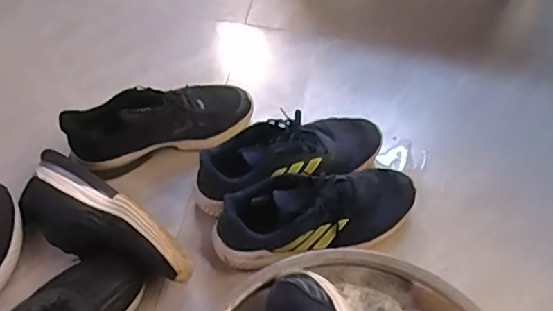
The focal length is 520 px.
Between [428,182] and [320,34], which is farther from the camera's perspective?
[320,34]

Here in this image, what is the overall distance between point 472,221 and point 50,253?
24.66 inches

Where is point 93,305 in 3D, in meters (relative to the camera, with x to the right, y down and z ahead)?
(-0.230, 0.189, 0.660)

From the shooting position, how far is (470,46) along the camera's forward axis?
108.7 cm

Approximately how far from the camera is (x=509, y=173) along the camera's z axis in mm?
835

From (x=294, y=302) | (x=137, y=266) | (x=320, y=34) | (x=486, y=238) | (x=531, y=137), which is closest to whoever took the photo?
(x=294, y=302)

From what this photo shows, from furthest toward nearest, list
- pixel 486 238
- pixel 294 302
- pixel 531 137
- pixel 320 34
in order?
pixel 320 34, pixel 531 137, pixel 486 238, pixel 294 302

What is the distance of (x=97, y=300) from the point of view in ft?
2.18

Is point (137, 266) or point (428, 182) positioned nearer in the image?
point (137, 266)

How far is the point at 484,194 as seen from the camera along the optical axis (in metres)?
0.82

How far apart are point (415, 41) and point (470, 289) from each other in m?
0.50

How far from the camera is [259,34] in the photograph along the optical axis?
1.01m

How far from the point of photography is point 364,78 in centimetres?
94.5

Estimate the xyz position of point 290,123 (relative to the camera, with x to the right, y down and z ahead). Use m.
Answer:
(0.021, -0.047, 0.770)

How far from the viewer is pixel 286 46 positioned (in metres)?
0.99

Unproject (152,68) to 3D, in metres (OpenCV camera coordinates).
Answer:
(-0.232, -0.162, 0.976)

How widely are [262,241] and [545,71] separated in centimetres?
70.9

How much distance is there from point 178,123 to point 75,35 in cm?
37.0

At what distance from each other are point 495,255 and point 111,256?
0.54m

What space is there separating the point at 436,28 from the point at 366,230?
522mm

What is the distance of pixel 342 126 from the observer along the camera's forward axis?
2.691 feet

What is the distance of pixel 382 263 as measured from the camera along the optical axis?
2.077 ft

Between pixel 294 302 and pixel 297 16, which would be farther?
pixel 297 16
